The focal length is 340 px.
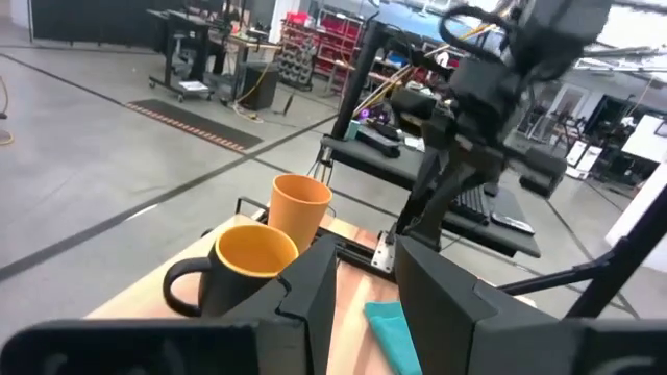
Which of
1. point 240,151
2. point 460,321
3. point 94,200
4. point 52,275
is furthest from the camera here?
point 240,151

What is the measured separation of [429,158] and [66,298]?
1.714 m

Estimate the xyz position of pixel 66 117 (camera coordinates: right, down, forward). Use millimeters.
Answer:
(-2399, -659, 2964)

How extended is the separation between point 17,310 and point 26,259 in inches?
12.57

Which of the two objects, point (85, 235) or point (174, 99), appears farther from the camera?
point (174, 99)

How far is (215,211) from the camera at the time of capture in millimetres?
2314

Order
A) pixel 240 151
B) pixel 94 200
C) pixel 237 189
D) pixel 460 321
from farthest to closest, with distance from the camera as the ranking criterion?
1. pixel 240 151
2. pixel 237 189
3. pixel 94 200
4. pixel 460 321

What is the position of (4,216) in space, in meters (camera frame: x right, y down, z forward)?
(-1.734, 0.130, 1.748)

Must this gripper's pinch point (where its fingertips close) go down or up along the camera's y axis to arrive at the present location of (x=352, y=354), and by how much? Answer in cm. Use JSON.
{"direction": "down", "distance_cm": 26.6}

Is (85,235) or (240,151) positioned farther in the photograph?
(240,151)

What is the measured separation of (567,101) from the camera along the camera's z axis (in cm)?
467.3

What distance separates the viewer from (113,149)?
269.8 cm

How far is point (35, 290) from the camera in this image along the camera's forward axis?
4.670ft

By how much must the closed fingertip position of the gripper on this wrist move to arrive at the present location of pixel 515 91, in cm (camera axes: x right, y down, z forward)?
(16.1, -11.5, 21.1)

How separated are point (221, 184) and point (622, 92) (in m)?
5.212

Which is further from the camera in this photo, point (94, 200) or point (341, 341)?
point (94, 200)

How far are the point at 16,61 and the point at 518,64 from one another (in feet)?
16.942

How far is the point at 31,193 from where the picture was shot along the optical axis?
197.0cm

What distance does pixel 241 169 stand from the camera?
3022mm

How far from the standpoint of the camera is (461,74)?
0.328 meters

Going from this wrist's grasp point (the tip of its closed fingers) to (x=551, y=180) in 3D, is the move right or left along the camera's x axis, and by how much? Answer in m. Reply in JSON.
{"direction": "right", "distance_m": 0.200}

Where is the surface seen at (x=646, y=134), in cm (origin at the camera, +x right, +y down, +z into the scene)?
(415.9, -75.8, 447.6)

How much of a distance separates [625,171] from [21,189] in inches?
265.49

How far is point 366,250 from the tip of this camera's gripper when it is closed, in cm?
78.0

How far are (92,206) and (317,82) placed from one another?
3904 mm

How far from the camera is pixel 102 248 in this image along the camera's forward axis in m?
1.739

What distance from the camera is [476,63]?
32.1cm
